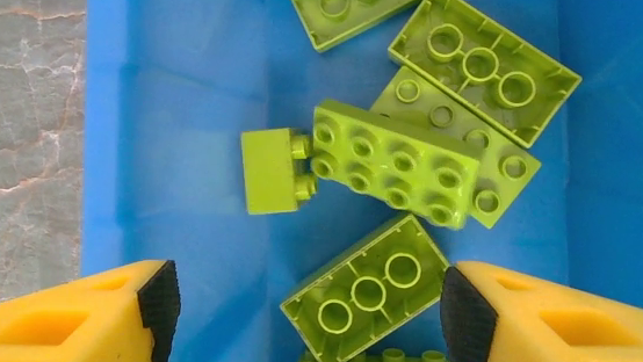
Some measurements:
Operator: To make space for a caption beside the small green square brick at (275, 153), away from the long green brick at (383, 281), should the image be padded on the left or right edge?
Robot: left
Operator: If a laser pointer held at the small green square brick at (275, 153) put its dot on the long green brick at (383, 281), in which direction across the image was it shining, right or left?
Robot: right
